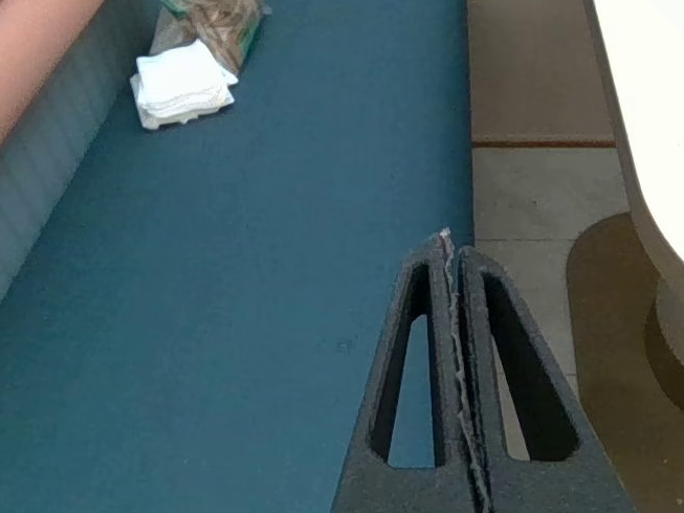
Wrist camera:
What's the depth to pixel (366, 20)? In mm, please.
1179 mm
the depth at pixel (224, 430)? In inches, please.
24.9 in
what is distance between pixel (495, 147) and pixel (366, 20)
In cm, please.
62.7 cm
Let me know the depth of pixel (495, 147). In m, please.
1.689 m
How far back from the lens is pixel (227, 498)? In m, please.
0.585 m
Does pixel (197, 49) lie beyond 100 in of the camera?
no
